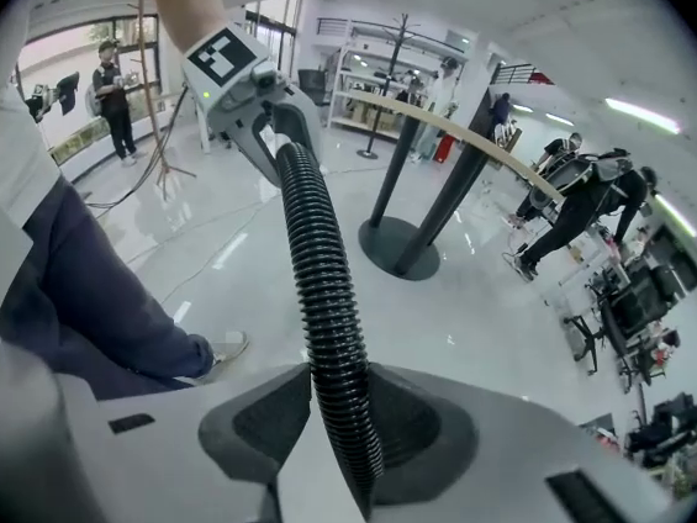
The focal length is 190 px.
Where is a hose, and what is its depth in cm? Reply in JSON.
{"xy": [331, 326], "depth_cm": 11.3}
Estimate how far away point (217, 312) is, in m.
0.707
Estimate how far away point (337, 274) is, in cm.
12.2
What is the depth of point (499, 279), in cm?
120.7
